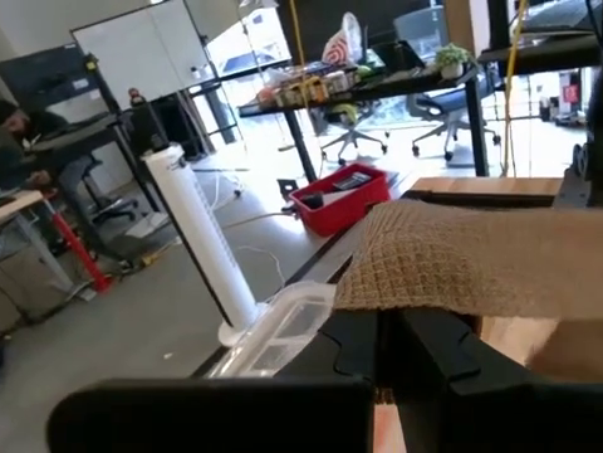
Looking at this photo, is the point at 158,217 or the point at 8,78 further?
the point at 158,217

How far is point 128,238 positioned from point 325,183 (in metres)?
1.737

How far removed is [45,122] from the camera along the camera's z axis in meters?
3.012

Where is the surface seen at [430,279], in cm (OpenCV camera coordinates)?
(3.0, 1.3, 9.3)

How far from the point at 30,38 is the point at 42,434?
11.113ft

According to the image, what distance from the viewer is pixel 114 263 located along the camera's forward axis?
10.965ft

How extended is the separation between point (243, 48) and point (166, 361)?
300.5 centimetres

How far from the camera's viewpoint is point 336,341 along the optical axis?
7.0 cm

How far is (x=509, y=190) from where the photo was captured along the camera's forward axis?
0.774 m

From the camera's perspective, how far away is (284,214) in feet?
10.747

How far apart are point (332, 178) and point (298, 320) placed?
262.4cm

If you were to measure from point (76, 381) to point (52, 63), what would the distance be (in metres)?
2.080

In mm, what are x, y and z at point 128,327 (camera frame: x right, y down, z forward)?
(-1035, 611, 2527)

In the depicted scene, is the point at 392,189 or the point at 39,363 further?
the point at 392,189

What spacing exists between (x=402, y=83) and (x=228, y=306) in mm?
1406

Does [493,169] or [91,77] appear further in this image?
[91,77]

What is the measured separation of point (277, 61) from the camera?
147.80 inches

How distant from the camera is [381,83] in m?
2.145

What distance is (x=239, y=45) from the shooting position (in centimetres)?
394.7

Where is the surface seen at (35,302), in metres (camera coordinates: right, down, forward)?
(-1.964, 0.566, 3.163)

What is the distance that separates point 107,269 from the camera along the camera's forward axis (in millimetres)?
3284

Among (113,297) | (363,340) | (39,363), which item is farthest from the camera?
(113,297)

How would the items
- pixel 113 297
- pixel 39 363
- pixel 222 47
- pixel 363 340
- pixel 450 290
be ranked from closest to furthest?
pixel 363 340 → pixel 450 290 → pixel 39 363 → pixel 113 297 → pixel 222 47
